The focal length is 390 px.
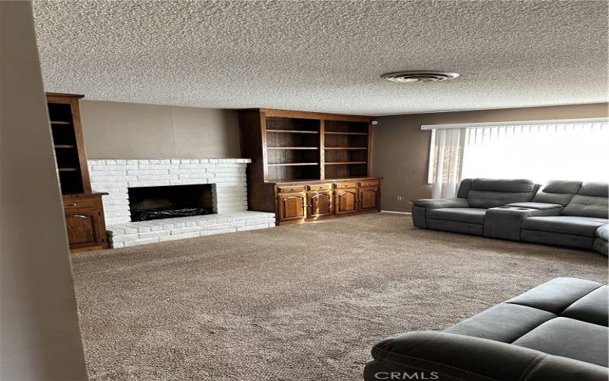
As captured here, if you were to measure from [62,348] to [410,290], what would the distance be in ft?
10.3

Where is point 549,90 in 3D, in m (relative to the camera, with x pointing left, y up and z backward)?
(-2.90, 1.19, -4.63)

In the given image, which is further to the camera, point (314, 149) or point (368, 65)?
point (314, 149)

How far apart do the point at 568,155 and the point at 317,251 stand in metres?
4.51

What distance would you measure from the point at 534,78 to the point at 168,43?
11.2 feet

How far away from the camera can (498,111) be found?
6.84 m

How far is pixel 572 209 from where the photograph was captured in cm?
534

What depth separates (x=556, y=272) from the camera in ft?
12.7

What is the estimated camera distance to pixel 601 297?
6.77 feet

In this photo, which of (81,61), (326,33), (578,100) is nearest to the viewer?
(326,33)

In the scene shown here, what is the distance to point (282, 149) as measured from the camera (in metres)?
7.57

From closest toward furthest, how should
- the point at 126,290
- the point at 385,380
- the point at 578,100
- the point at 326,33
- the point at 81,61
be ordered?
1. the point at 385,380
2. the point at 326,33
3. the point at 81,61
4. the point at 126,290
5. the point at 578,100

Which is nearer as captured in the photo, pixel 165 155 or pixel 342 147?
pixel 165 155

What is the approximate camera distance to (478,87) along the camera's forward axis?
4.39 meters

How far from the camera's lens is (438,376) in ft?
4.08

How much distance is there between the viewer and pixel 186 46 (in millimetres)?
2537

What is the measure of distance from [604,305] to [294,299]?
2055 mm

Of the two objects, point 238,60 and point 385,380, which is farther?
point 238,60

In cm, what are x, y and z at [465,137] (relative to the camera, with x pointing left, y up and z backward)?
(-295, 97, -715)

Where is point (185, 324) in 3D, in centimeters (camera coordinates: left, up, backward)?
(85, -96, -278)

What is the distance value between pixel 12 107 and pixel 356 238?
5.19 m

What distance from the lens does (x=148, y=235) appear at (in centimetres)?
536

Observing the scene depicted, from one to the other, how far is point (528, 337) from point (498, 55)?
2.10 meters
